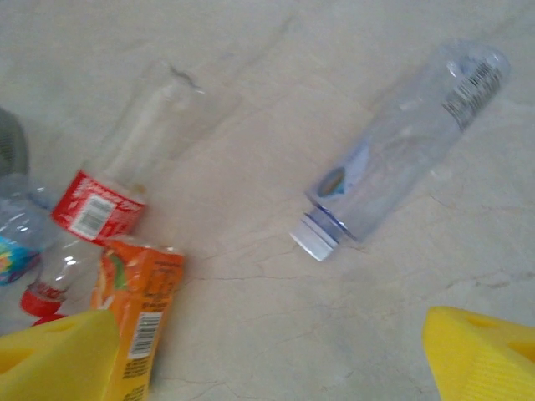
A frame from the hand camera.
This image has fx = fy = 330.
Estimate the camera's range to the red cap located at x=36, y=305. ~0.271 m
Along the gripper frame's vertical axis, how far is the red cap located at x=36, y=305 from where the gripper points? down 0.125 m
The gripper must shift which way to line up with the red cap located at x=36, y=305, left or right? left
